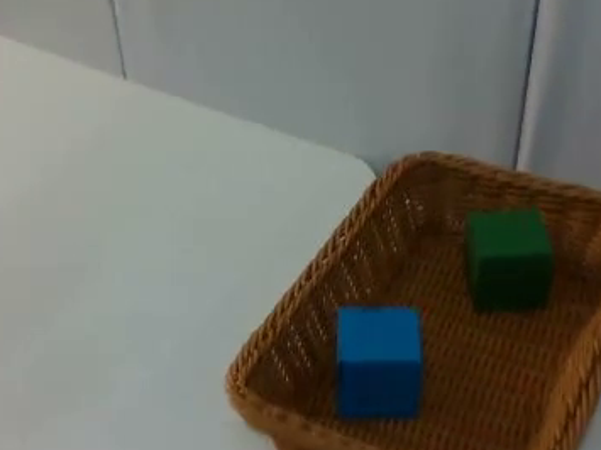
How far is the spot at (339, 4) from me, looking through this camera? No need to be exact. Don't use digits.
Eight hundred thirteen millimetres
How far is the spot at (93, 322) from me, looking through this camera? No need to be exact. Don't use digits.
Seven hundred thirty-one millimetres
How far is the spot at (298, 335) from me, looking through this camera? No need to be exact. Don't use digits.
Six hundred forty-eight millimetres
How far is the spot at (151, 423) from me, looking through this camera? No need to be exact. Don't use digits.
Six hundred fifty-two millimetres
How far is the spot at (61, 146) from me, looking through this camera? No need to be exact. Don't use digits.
Nine hundred fifteen millimetres
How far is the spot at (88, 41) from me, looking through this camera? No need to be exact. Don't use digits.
One thousand five millimetres
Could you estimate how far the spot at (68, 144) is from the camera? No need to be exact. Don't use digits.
Nine hundred seventeen millimetres
